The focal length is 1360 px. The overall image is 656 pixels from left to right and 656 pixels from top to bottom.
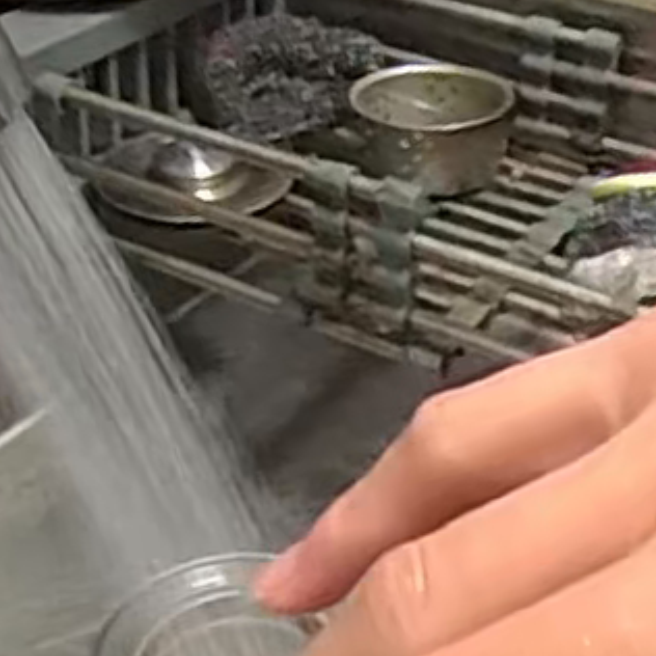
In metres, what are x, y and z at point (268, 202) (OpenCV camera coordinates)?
(-0.025, -0.054, 0.583)

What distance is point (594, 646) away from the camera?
6.46 inches

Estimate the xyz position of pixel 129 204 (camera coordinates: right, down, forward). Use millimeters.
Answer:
(-83, -52, 571)

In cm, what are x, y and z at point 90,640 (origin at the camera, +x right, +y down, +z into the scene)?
(-9.1, 11.9, 54.0)

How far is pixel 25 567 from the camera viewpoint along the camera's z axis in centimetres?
58.0

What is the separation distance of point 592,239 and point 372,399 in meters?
0.166

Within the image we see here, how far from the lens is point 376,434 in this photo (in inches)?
25.24

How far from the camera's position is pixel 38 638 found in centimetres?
54.6

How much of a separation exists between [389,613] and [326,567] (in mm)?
35

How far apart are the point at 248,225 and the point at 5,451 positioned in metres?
0.162

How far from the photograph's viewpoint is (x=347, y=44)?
655mm

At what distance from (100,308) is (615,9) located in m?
0.334

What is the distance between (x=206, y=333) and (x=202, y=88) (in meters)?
0.128

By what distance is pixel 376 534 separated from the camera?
21.0cm

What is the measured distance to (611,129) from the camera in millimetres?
628

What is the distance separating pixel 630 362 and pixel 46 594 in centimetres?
41.5

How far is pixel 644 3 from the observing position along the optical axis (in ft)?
2.023

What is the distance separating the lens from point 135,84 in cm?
63.4
